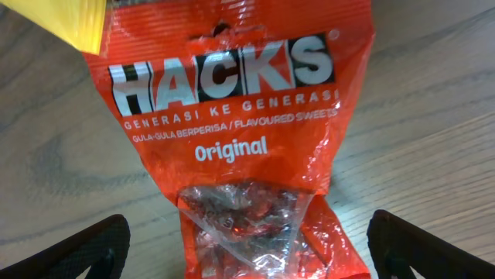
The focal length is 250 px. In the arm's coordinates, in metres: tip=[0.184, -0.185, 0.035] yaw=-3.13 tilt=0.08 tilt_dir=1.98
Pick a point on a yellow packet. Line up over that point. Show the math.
Yellow packet: at (71, 18)
Where the gripper would land: (243, 201)
Offset right in the image ~ -0.055 m
Offset up in the image ~ 0.071 m
Image right, in the arm's axes = (cos(yaw), sin(yaw)) = (cos(-3.13), sin(-3.13)) = (-1.000, -0.012)
Image up, in the arm's axes = (-sin(yaw), cos(yaw)) = (0.012, -1.000)
Move = offset right * image right + offset up * image up = -0.055 * (-1.000, -0.012) + 0.071 * (0.012, -1.000) = (0.056, -0.070) m
Target = tip + move = (0.184, -0.185) + (0.056, -0.070) = (0.240, -0.255) m
Distance to move = sqrt(0.056**2 + (-0.070)**2) = 0.090 m
Lined up before the move (within 0.02 m)? 0.090 >= 0.02, so no
